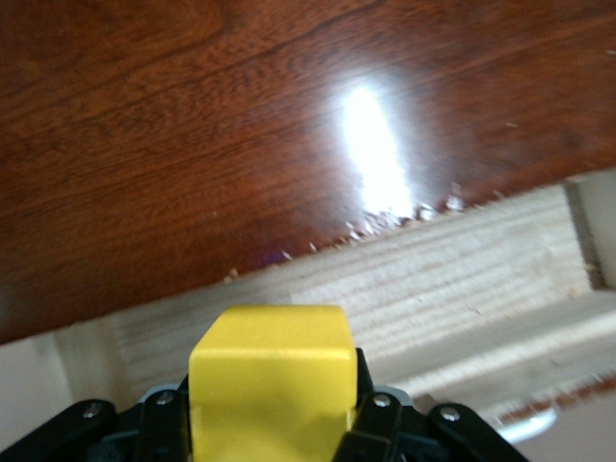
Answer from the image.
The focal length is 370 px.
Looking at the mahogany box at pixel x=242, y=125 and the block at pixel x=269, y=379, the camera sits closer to the block.
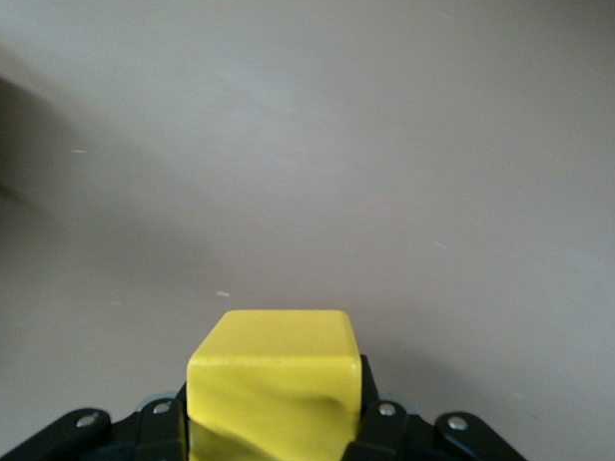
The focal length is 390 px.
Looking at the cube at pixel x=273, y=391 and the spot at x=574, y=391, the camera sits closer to the cube at pixel x=273, y=391.
